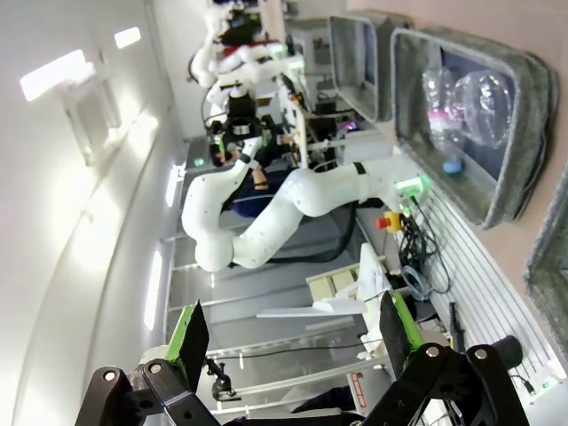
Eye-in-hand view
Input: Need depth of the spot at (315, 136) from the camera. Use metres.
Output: about 2.59 metres
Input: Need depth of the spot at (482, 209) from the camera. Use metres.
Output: about 0.41 metres
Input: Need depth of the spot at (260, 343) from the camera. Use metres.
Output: about 3.42 metres
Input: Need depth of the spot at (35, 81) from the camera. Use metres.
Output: about 1.75 metres
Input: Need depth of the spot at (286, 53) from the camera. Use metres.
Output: about 2.34 metres
